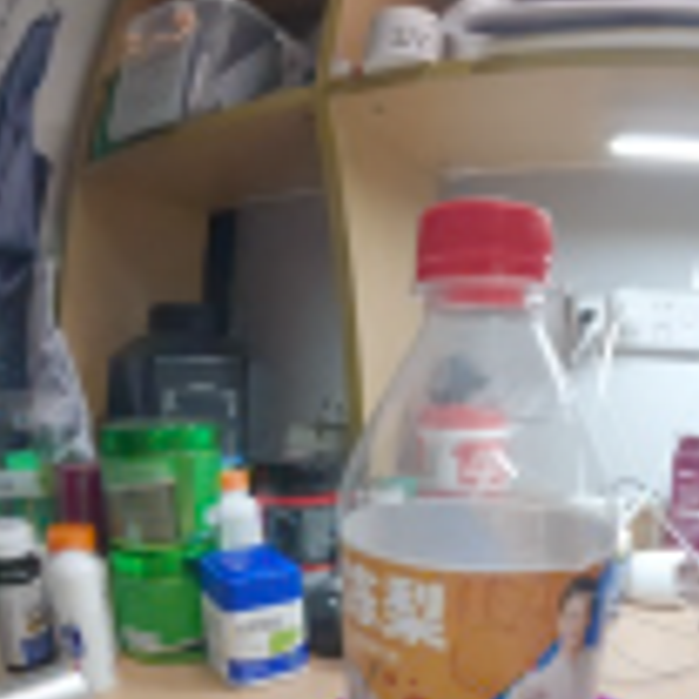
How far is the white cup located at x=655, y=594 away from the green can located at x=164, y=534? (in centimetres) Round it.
approx. 44cm
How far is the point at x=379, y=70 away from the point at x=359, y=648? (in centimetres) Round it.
approx. 47cm
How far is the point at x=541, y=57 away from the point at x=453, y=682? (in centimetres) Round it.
approx. 44cm
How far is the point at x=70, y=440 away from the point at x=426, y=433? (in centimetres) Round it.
approx. 60cm
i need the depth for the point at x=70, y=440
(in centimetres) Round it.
approx. 59cm
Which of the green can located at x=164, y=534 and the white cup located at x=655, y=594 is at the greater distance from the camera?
the white cup
